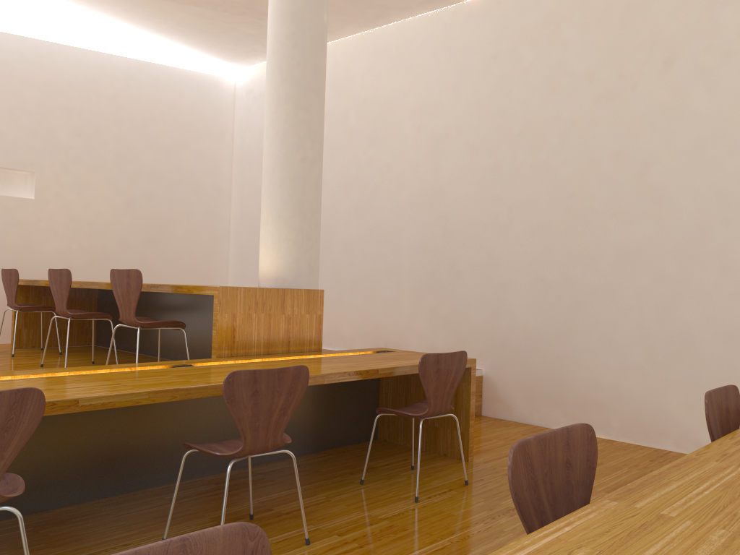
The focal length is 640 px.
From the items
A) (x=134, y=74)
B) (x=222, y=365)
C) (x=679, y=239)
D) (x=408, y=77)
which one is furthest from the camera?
(x=134, y=74)

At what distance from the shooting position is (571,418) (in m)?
4.70

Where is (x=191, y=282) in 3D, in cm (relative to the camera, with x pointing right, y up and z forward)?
(-206, -6, 741)

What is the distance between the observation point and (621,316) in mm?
4473

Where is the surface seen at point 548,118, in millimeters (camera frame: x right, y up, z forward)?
(1371, 1216, 4911)

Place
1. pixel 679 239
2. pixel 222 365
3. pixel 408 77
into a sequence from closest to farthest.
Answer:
pixel 222 365, pixel 679 239, pixel 408 77

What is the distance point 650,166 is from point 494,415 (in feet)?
7.28

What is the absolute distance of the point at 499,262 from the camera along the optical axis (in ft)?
16.9

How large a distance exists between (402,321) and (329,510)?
3.09 m

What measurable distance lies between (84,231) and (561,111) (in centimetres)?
473

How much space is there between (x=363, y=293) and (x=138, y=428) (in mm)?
3376

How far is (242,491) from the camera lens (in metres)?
3.09

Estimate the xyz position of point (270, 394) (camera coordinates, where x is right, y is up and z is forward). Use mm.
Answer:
(-362, -428, 2334)

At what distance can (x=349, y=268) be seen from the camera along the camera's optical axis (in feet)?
20.8

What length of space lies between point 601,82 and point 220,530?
4.61 metres

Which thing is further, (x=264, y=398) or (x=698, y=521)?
(x=264, y=398)

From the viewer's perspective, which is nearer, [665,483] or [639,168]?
[665,483]

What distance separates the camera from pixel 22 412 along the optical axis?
5.68 ft

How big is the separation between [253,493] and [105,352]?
121 inches

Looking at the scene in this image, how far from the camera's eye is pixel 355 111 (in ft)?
20.9

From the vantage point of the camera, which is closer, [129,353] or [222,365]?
[222,365]

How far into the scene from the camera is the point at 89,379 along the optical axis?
2.50 meters

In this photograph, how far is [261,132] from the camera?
7420 mm
